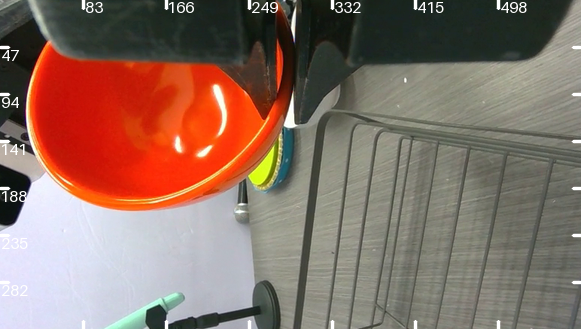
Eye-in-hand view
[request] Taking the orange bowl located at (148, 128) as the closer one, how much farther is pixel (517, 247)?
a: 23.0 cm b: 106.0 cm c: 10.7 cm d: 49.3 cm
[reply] c
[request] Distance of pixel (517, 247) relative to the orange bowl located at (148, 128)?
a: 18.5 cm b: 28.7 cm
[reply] b
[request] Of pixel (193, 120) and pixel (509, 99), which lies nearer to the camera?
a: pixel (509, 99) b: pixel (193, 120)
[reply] b
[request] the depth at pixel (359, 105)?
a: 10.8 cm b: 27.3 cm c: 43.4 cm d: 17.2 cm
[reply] c
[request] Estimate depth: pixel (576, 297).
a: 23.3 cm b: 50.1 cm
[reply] a
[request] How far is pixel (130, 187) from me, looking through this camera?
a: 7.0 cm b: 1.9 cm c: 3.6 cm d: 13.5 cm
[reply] d
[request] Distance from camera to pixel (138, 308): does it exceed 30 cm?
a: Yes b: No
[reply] a
